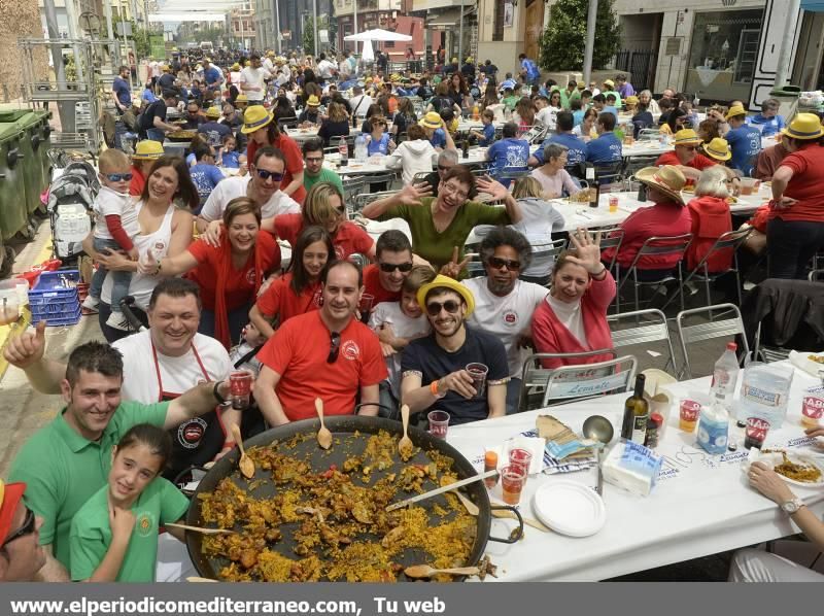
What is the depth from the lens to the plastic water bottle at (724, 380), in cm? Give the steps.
Opposite edges: (731, 341), (719, 405)
Physical size across the view ≈ 33.6 cm
Apparent size = √((731 - 719)² + (405 - 341)²) = 65 px
Focal length ≈ 620 px
Depth = focal length × physical size / apparent size = 620 × 33.6 / 65 = 320.5 cm
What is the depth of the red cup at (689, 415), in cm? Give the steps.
Opposite edges: (691, 399), (686, 432)
Physical size across the view ≈ 16.5 cm
Apparent size = √((691 - 686)² + (432 - 399)²) = 33 px
Depth = focal length × physical size / apparent size = 620 × 16.5 / 33 = 310.0 cm
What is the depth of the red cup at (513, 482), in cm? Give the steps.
Opposite edges: (516, 465), (508, 505)
Physical size across the view ≈ 16.6 cm
Apparent size = √((516 - 508)² + (505 - 465)²) = 41 px
Depth = focal length × physical size / apparent size = 620 × 16.6 / 41 = 251.0 cm
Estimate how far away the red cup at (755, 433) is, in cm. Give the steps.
Opposite edges: (757, 417), (757, 448)
Physical size across the view ≈ 14.8 cm
Apparent size = 448 - 417 = 31 px
Depth = focal length × physical size / apparent size = 620 × 14.8 / 31 = 296.0 cm
